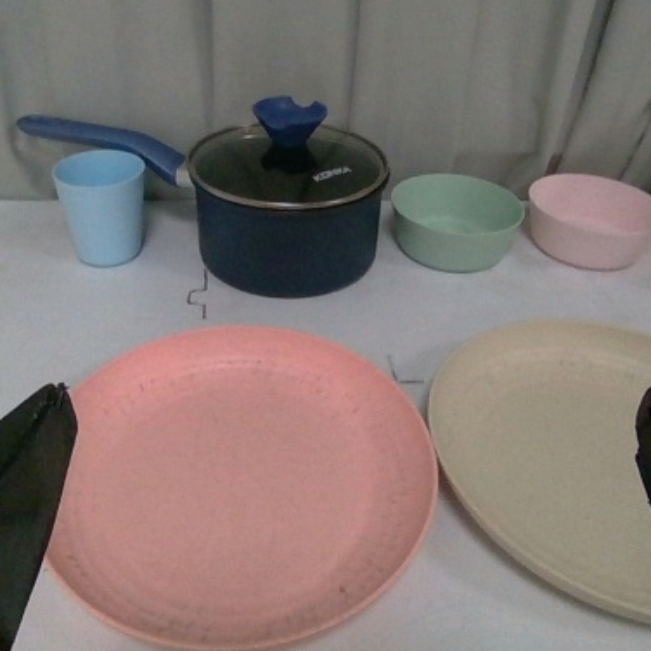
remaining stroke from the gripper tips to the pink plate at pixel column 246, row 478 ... 21.5 centimeters.
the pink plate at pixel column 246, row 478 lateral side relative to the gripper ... Left.
